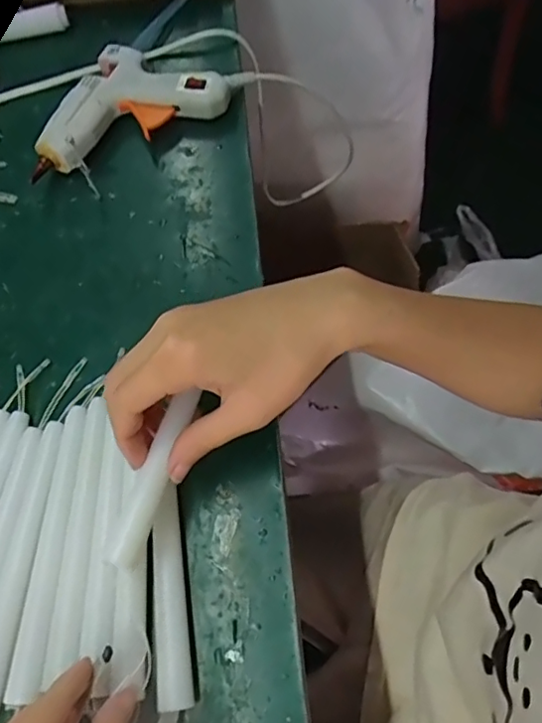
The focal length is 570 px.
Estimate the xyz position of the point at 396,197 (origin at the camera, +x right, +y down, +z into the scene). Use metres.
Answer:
(0.220, -0.288, 0.993)

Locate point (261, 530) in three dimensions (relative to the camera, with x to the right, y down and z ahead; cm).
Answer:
(-0.5, 9.0, 30.3)

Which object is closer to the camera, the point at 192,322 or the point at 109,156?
the point at 192,322

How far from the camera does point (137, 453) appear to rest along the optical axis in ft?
0.909

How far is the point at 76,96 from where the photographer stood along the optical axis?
0.400 metres

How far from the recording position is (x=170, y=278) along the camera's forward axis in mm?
367

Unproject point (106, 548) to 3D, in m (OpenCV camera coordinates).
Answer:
(-0.086, 0.098, 0.298)

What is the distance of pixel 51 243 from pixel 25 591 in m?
0.223

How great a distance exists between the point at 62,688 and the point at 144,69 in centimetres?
39.8

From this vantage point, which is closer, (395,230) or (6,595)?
(6,595)

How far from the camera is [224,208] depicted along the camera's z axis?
38.2cm

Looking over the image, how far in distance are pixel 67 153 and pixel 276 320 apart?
0.769ft

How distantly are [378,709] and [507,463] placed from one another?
12.10 inches

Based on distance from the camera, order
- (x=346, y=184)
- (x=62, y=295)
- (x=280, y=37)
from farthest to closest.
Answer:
(x=346, y=184) > (x=280, y=37) > (x=62, y=295)

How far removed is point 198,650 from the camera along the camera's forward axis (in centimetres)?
28.3

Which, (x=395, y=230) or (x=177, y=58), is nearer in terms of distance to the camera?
(x=177, y=58)

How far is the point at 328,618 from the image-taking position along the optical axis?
1.818 feet

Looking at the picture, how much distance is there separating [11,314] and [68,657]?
0.692 ft

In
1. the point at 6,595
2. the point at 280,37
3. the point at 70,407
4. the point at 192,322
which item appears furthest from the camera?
the point at 280,37

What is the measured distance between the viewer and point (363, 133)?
82.1 centimetres

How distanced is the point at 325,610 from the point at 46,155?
1.526 ft

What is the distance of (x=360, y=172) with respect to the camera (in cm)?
94.7

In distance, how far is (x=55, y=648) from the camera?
0.279 m
